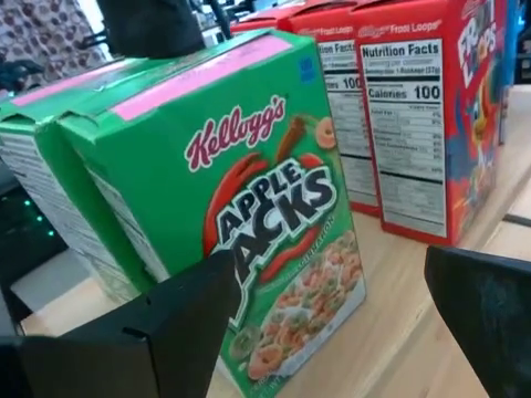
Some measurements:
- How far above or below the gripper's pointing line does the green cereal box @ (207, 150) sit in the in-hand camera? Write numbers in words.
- Three centimetres up
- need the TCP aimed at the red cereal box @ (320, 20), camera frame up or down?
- Up
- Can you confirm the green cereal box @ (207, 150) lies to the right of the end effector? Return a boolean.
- False
